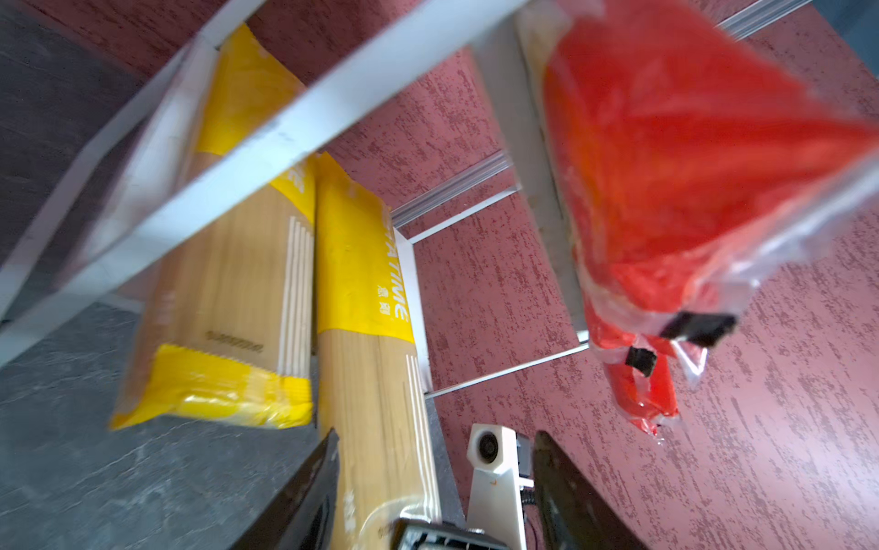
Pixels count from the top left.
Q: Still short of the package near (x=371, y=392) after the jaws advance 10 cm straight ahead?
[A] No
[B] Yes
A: A
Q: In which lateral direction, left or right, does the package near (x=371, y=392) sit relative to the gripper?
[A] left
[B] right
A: A
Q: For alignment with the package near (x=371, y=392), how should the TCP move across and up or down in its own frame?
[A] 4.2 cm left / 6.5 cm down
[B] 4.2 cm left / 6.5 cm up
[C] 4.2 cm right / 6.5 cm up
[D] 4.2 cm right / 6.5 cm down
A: A
